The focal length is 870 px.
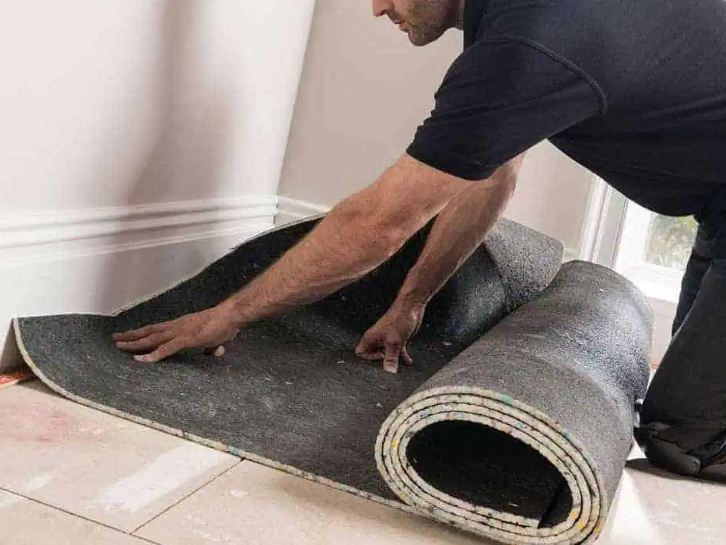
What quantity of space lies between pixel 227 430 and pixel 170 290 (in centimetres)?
61

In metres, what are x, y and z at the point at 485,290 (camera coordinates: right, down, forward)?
(0.31, 0.04, 2.20)

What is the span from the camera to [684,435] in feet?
5.52

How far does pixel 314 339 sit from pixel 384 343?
0.17m

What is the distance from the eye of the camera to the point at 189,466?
128 centimetres

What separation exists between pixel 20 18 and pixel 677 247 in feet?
6.62

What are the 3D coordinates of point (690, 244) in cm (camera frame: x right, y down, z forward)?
(100, -8, 267)

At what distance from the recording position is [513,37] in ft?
4.25

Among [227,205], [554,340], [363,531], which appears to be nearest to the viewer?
[363,531]

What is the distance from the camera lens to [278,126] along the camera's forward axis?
8.19 ft

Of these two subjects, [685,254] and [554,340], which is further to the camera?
[685,254]

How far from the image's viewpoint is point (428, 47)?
96.2 inches

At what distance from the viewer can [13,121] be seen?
1471mm

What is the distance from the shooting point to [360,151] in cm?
256

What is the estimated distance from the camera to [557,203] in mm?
2474

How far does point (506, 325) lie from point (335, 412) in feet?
1.16

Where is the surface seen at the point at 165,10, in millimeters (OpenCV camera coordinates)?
(-404, -536, 1778)

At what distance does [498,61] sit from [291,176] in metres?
1.36

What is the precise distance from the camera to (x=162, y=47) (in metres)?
1.80

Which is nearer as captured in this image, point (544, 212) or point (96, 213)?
point (96, 213)

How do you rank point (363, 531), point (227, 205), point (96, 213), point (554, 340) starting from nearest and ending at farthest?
1. point (363, 531)
2. point (554, 340)
3. point (96, 213)
4. point (227, 205)

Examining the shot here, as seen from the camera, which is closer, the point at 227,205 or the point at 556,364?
the point at 556,364

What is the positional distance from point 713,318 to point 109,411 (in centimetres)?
111
